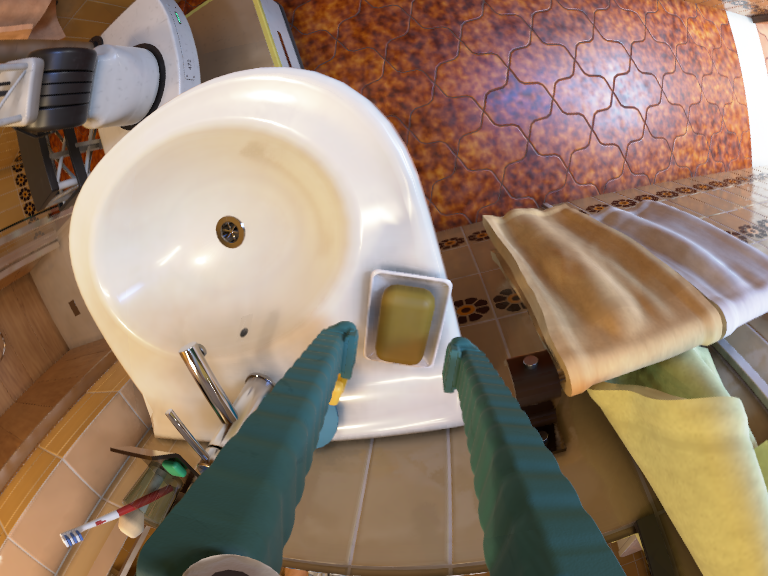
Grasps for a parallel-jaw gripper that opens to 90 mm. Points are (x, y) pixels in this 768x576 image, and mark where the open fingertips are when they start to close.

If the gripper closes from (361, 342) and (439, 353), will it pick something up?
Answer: Yes

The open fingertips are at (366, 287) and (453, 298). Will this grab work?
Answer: Yes

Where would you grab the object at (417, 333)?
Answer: [[363, 313], [446, 326]]

